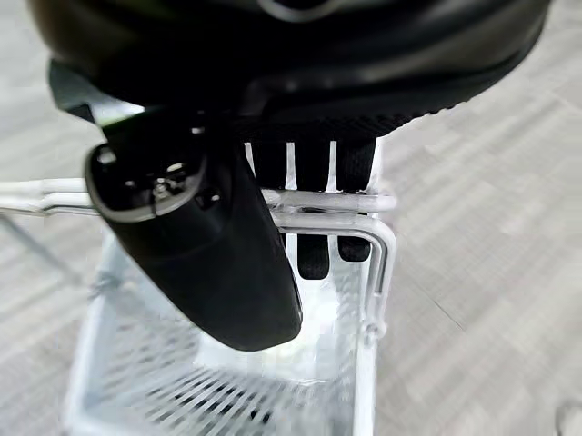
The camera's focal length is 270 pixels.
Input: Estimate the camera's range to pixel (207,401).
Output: 30.6 cm
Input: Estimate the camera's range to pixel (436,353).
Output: 60.6 cm
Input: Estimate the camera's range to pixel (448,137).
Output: 93.1 cm
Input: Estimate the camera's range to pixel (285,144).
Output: 10.2 cm
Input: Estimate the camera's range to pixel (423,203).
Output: 79.3 cm
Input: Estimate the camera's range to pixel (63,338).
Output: 60.7 cm
